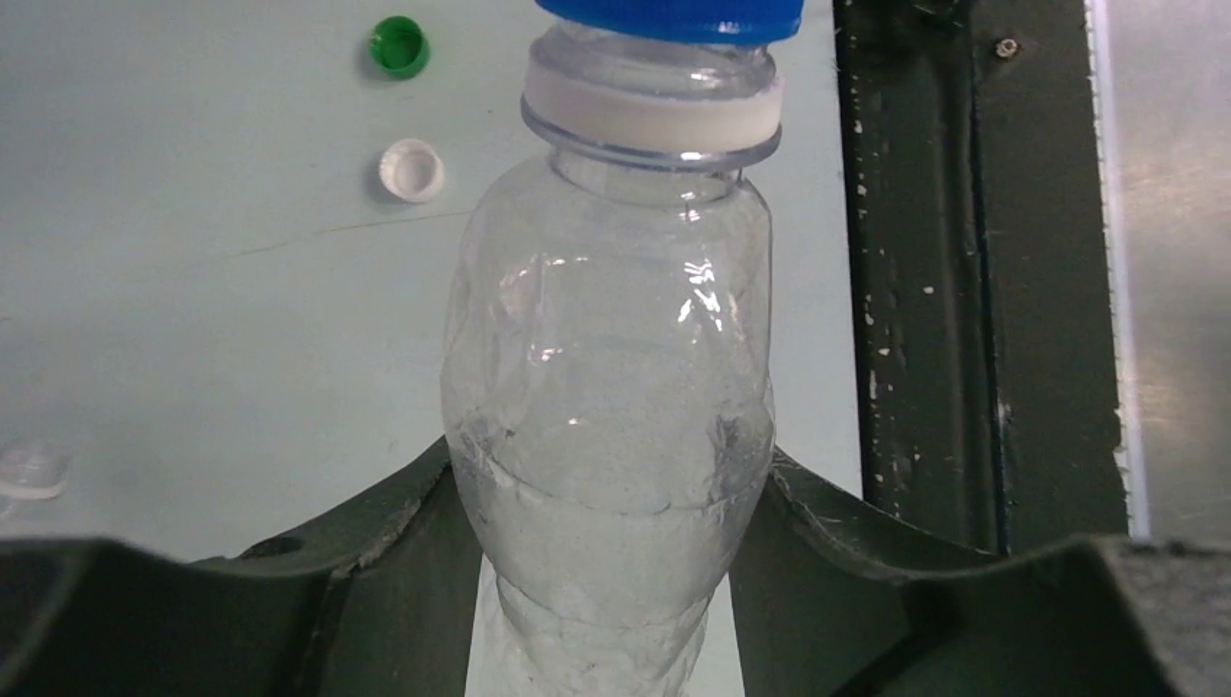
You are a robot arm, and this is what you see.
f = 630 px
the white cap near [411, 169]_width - 35mm.
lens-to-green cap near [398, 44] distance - 336mm.
